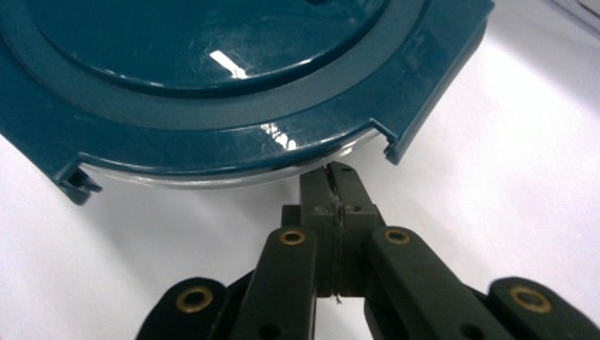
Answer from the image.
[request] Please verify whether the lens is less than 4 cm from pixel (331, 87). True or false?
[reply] False
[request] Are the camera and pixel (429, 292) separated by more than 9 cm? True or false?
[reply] False
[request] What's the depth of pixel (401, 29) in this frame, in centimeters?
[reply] 8.3 cm
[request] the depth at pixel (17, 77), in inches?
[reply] 3.1 in
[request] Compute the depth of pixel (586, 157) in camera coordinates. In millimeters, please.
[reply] 143 mm
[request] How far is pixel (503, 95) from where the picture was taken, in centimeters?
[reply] 15.2 cm
